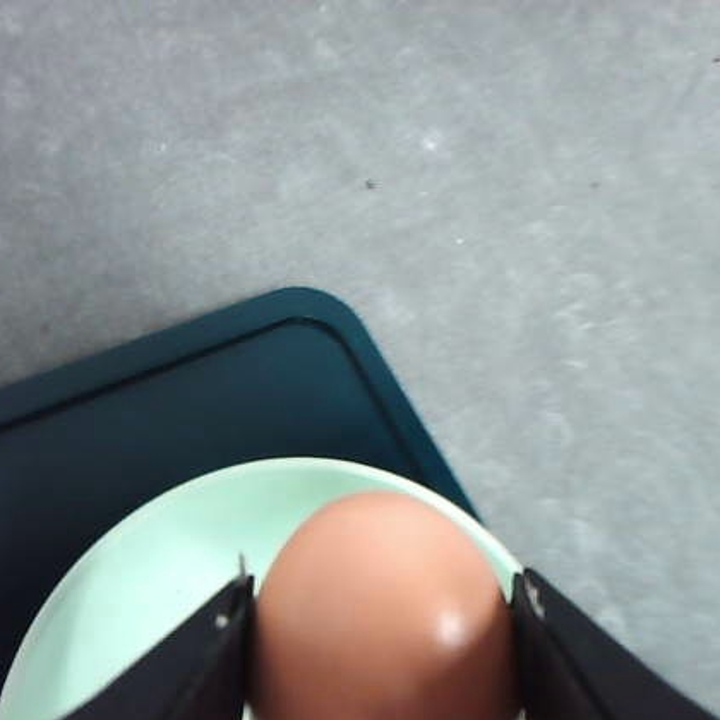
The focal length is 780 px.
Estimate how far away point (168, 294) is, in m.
0.287
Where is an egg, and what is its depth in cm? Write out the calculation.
Position in the image: (381, 664)
Endpoints: (252, 657), (511, 657)
Span in the image = 511 − 252 = 259 px
True span ≈ 3.7 cm
Depth = focal length × true span ÷ span in the image = 780 × 3.7 ÷ 259 = 11.1 cm
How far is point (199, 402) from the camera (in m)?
0.269
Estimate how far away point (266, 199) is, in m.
0.315
